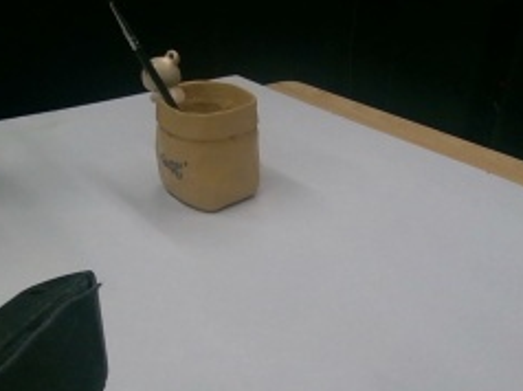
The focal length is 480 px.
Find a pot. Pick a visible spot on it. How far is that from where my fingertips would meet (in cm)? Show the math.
Where the fingertips would meet: pixel (331, 282), depth ≈ 11.2 cm
Pot: pixel (207, 146), depth ≈ 33.5 cm
Forward = object depth - fingertip depth = 33.5 - 11.2 = 22.3 cm
Right of the fingertips ≈ -6.9 cm
Down from the fingertips ≈ -8.3 cm
Total distance = sqrt(forward^2 + right^2 + down^2) = sqrt(22.3^2 + (-6.9)^2 + (-8.3)^2) = 24.8 cm
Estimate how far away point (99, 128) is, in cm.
49.6
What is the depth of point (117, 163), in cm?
43.1
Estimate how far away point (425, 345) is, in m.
0.256
